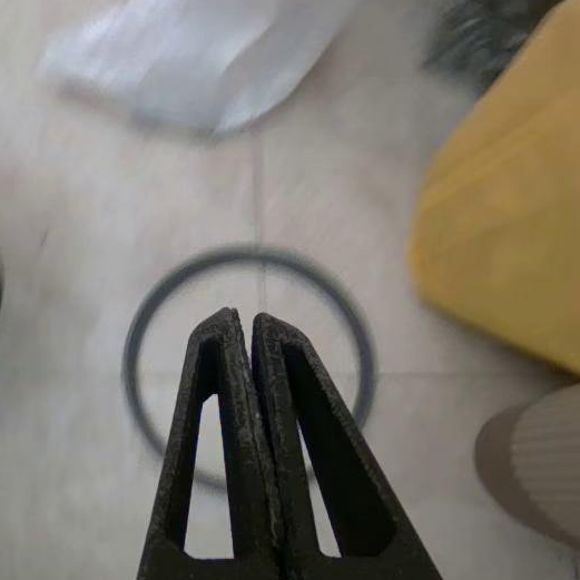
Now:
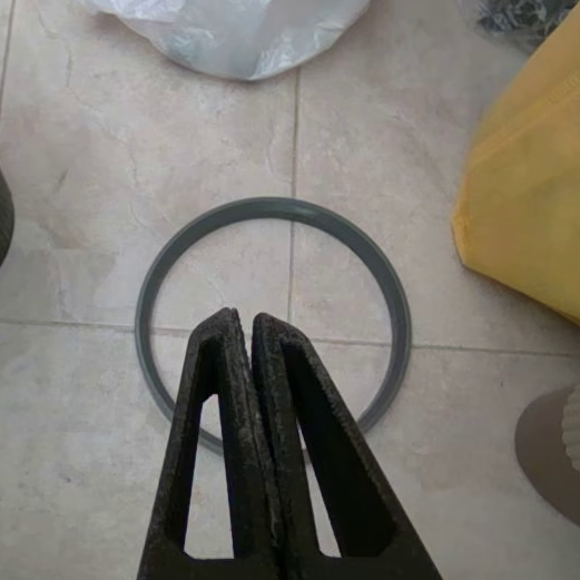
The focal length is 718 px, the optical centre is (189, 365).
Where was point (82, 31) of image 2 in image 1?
[52, 99]
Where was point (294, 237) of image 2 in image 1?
[265, 279]
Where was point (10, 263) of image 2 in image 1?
[2, 322]
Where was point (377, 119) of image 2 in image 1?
[335, 163]
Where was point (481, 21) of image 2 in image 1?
[427, 62]
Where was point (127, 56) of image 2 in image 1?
[97, 116]
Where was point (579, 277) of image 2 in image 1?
[521, 314]
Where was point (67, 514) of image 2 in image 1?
[73, 552]
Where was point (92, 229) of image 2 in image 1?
[77, 285]
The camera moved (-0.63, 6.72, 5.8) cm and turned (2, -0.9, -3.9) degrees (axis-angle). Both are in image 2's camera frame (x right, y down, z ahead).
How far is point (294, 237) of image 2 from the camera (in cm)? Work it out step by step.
In image 1: (265, 279)
Lens distortion: small
With the camera's turn undone = (265, 279) rotated by (-2, 0.9, 3.9) degrees = (281, 310)
Parallax in y = 310 − 237 = 73 px
Pixels from centre = 310 − 365 = -55 px
Depth = (focal length × move down − pixels from centre × move ahead) ÷ parallax = (718 × 6.72 − (-55) × 5.8) ÷ 73 = (4824.96 − (-319)) ÷ 73 = 5143.96 ÷ 73 = 70.5 cm
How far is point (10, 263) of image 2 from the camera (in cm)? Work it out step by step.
In image 1: (2, 322)
Lens distortion: small
With the camera's turn undone = (2, 322) rotated by (-2, 0.9, 3.9) degrees = (17, 335)
Parallax in y = 335 − 263 = 72 px
Pixels from centre = 335 − 365 = -30 px
Depth = (focal length × move down − pixels from centre × move ahead) ÷ parallax = (718 × 6.72 − (-30) × 5.8) ÷ 72 = (4824.96 − (-174)) ÷ 72 = 4998.96 ÷ 72 = 69.4 cm
